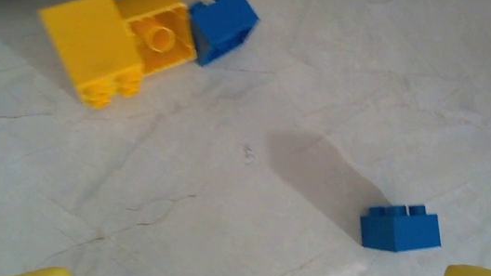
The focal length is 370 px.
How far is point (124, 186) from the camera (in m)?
0.187
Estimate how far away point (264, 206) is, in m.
0.209
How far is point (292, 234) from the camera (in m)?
0.211
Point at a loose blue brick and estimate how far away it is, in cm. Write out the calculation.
Location: (401, 229)
Edges: (361, 230), (439, 226)
Size in pixels = √((439 − 361)² + (230 − 226)²) = 78 px
Actual size ≈ 4.3 cm
Depth = focal length × actual size / size in pixels = 370 × 4.3 / 78 = 20.4 cm
